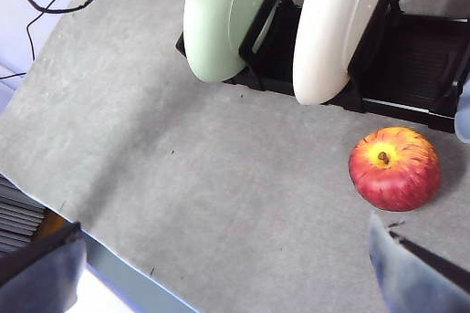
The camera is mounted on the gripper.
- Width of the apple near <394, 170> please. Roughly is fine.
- 0.07 m
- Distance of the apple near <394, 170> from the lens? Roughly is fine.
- 0.34 m
